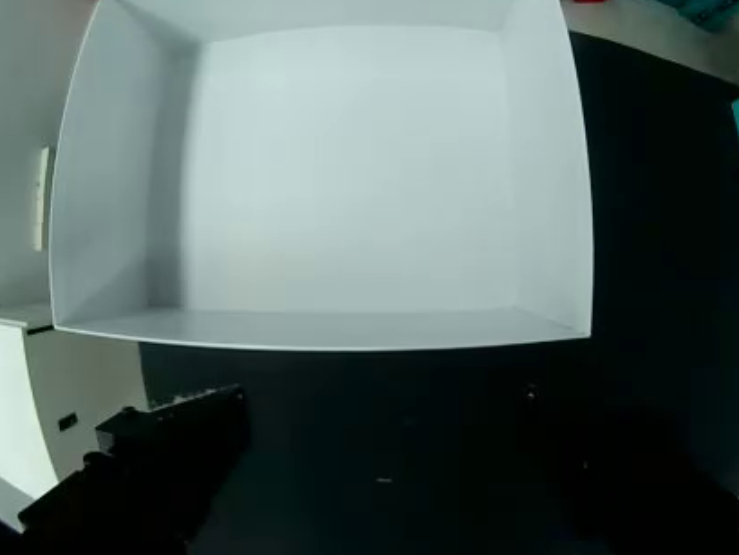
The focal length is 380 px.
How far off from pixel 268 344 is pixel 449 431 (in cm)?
22.2

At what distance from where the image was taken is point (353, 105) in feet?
1.100

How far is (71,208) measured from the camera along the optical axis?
231mm

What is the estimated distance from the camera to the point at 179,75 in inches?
13.37

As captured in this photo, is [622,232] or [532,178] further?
[622,232]

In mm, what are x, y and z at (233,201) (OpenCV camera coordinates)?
(-130, -72, 345)

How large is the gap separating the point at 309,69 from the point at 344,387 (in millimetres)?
312

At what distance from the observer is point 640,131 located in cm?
32.6

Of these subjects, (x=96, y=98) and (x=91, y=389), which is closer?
(x=96, y=98)

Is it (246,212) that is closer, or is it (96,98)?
(96,98)

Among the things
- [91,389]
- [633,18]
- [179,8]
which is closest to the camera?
[179,8]

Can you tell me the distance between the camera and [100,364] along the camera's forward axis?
1.239m

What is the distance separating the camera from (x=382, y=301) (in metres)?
0.345

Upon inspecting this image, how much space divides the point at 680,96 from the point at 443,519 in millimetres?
585

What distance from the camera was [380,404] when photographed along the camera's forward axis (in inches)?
13.84

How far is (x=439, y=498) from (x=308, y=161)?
36.8 cm

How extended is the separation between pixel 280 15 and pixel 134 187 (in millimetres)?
222

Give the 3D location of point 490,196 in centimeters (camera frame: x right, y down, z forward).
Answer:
(11.2, -7.5, 33.6)

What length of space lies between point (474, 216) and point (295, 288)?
17.7 cm

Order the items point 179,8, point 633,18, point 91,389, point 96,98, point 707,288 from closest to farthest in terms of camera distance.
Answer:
point 96,98, point 179,8, point 707,288, point 633,18, point 91,389

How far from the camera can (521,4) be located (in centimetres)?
25.1

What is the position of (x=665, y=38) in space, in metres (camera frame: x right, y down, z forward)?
(1.199, -0.958, 0.960)

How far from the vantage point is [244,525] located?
0.369 m
